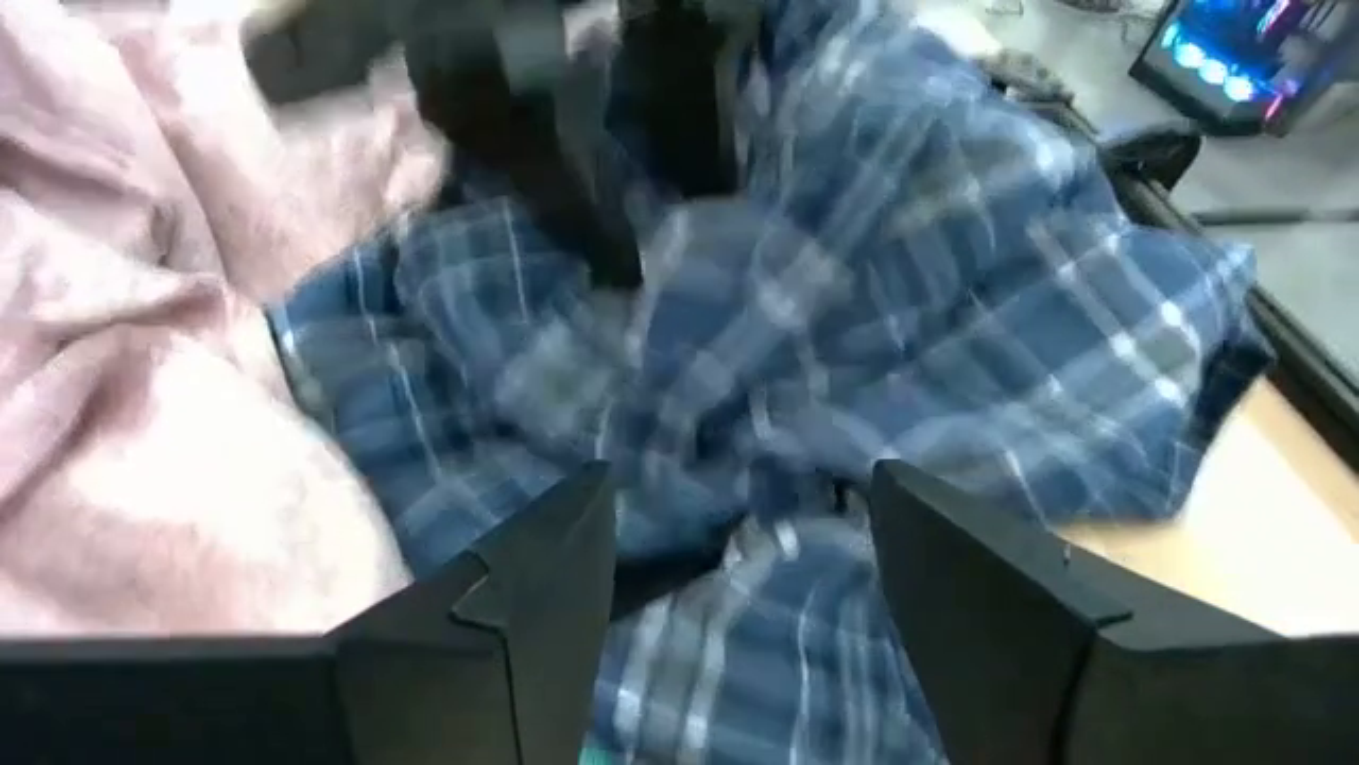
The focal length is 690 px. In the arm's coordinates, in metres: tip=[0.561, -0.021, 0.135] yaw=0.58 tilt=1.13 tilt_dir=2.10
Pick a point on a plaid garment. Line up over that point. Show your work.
Plaid garment: at (1035, 392)
Where the gripper would land: (683, 687)
Offset right in the picture ~ 0.095 m
Offset up in the picture ~ 0.070 m
Picture right, in the arm's axes = (cos(yaw), sin(yaw)) = (cos(0.58), sin(0.58)) = (0.836, 0.548)
Picture up, in the arm's axes = (-sin(yaw), cos(yaw)) = (-0.548, 0.836)
Move = offset right * picture right + offset up * picture up = 0.095 * (0.836, 0.548) + 0.070 * (-0.548, 0.836) = (0.041, 0.111) m
Goal = tip + move = (0.561, -0.021) + (0.041, 0.111) = (0.602, 0.090) m
Distance to move = sqrt(0.041**2 + 0.111**2) = 0.118 m
Already lined up (within 0.02 m)? 0.118 >= 0.02, so no
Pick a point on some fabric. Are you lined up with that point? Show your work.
Fabric: at (115, 332)
Where the gripper would land: (683, 687)
Offset right in the picture ~ -0.177 m
Offset up in the picture ~ 0.093 m
Picture right, in the arm's axes = (cos(yaw), sin(yaw)) = (cos(0.58), sin(0.58)) = (0.836, 0.548)
Picture up, in the arm's axes = (-sin(yaw), cos(yaw)) = (-0.548, 0.836)
Move = offset right * picture right + offset up * picture up = -0.177 * (0.836, 0.548) + 0.093 * (-0.548, 0.836) = (-0.199, -0.019) m
Goal = tip + move = (0.561, -0.021) + (-0.199, -0.019) = (0.362, -0.040) m
Distance to move = sqrt((-0.199)**2 + (-0.019)**2) = 0.200 m
Lined up (within 0.02 m)? 0.200 >= 0.02, so no
